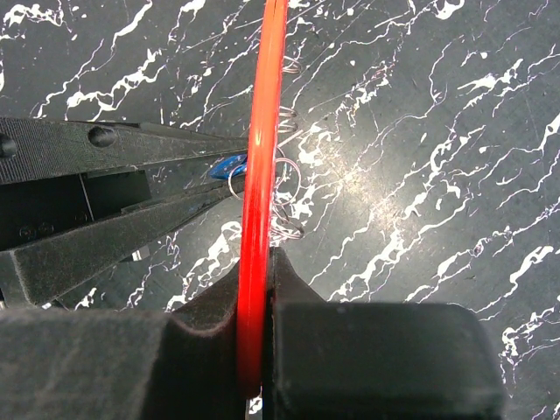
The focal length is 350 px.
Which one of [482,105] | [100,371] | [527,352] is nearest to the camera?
[100,371]

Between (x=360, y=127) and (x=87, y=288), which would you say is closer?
(x=360, y=127)

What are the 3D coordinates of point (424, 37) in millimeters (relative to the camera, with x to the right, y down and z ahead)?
(141, -172, 333)

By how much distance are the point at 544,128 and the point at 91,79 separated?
1.524 feet

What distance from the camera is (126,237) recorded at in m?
0.141

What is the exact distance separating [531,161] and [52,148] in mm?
396

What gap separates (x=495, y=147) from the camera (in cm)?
33.9

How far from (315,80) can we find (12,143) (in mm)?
286

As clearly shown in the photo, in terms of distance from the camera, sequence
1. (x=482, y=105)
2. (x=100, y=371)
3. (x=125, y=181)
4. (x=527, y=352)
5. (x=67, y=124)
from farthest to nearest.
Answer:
1. (x=527, y=352)
2. (x=482, y=105)
3. (x=125, y=181)
4. (x=67, y=124)
5. (x=100, y=371)

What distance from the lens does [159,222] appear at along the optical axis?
0.488 ft

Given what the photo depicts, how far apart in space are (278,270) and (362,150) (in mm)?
264

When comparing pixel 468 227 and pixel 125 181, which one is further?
pixel 468 227

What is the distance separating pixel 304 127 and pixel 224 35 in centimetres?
12.4

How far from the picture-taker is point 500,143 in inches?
13.31

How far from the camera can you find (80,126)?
0.129 meters

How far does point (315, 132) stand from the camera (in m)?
0.351

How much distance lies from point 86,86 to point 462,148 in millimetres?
396

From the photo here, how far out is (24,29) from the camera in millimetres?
362

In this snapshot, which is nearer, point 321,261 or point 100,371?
point 100,371

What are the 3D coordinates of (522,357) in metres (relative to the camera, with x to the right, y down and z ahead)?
(0.255, 0.152, 0.359)

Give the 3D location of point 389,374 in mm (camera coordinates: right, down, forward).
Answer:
(12, 17, 36)

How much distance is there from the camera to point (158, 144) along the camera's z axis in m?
0.146

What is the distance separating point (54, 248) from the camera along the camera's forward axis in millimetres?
120
